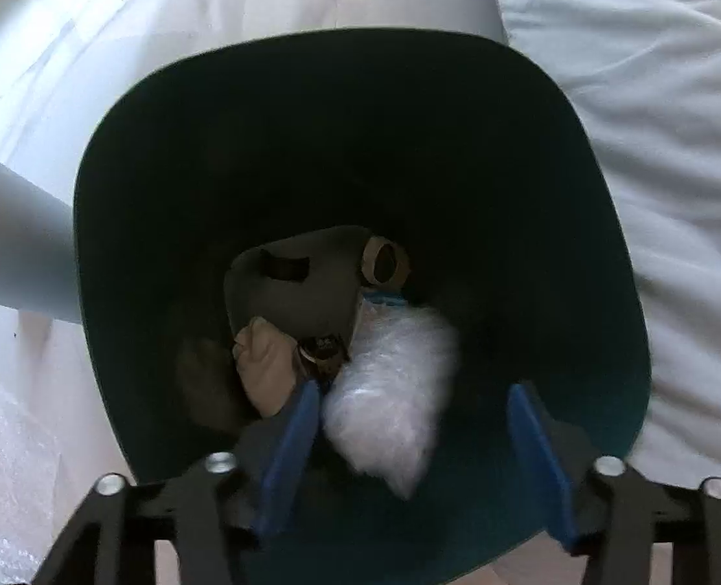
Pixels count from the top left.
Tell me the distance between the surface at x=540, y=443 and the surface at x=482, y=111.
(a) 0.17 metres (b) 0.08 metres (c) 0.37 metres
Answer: a
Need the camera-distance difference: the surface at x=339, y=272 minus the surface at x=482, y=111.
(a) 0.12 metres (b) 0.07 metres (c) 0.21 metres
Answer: c
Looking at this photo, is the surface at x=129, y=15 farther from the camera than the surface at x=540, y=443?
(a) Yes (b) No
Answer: a
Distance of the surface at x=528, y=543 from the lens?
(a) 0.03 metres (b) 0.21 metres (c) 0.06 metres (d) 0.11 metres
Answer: b
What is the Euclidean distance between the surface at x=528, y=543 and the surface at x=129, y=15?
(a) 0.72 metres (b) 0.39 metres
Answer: a
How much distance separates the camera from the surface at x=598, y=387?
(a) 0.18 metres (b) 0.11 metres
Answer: a
